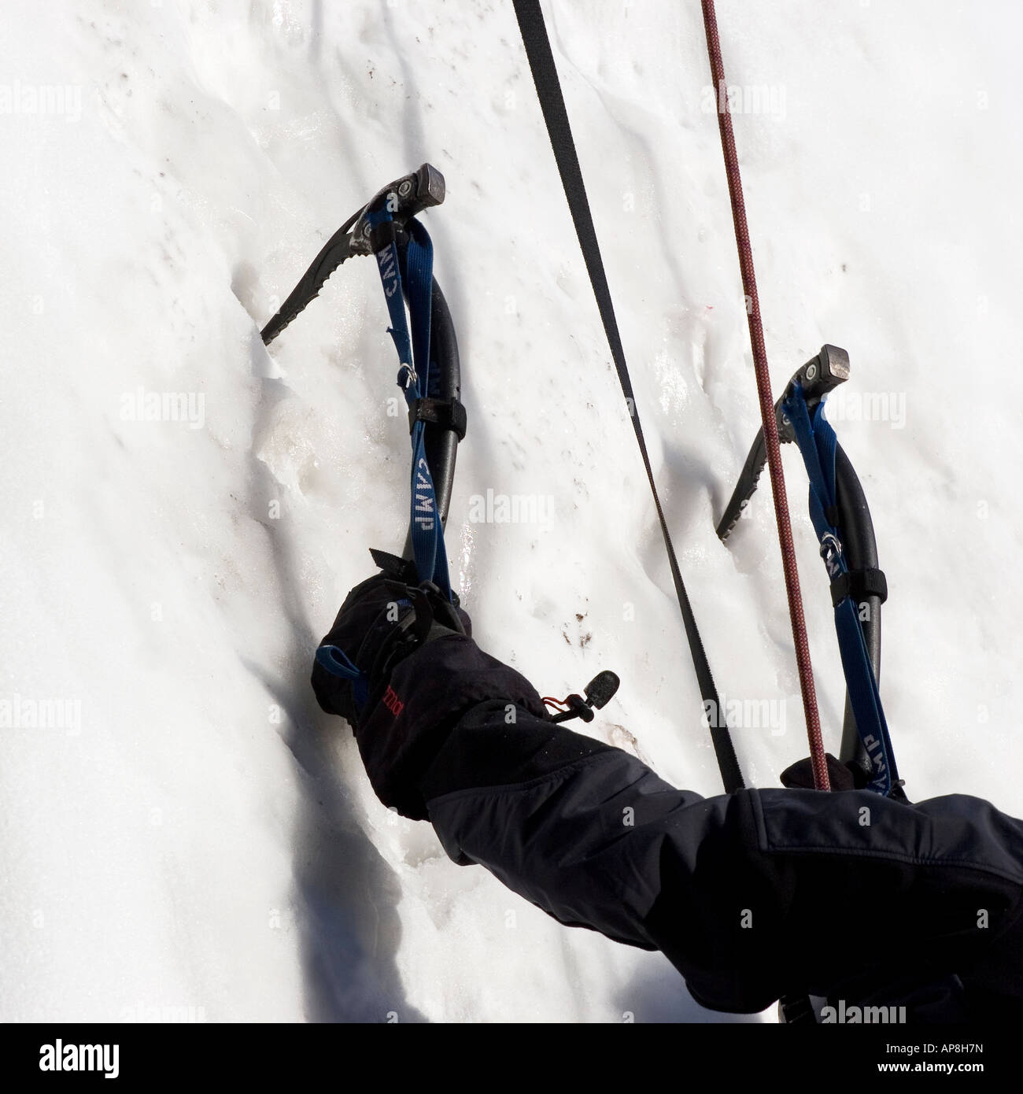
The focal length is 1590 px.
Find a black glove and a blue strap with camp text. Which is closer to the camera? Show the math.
Black glove: at (378, 641), depth ≈ 122.6 cm
Blue strap with camp text: at (847, 609), depth ≈ 152.1 cm
Compare the depths: 122.6 < 152.1
Closer to the camera: black glove
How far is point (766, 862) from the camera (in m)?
0.983
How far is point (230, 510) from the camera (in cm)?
132.1
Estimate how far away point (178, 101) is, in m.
1.477
